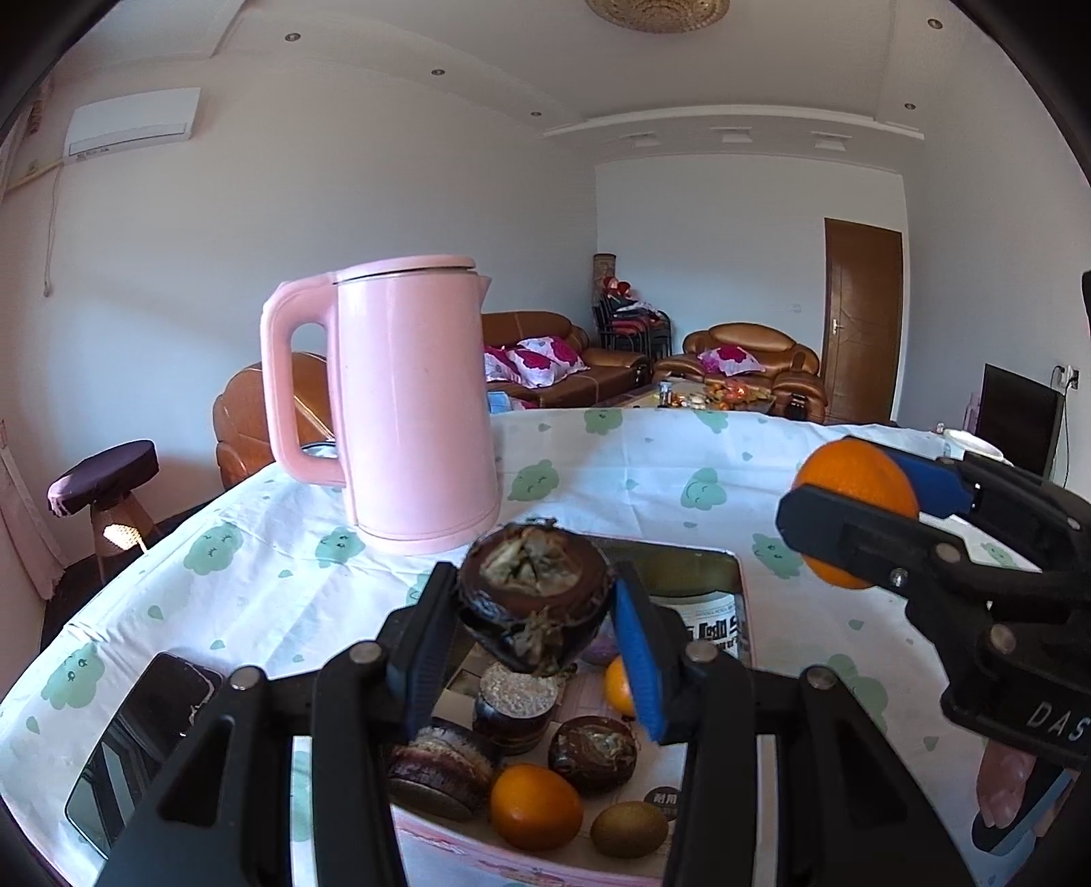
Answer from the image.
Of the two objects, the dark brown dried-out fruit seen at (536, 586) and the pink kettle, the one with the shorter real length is the dark brown dried-out fruit.
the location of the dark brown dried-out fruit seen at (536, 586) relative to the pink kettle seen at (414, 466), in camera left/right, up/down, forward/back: 92 millimetres right, 30 millimetres down and 210 millimetres back
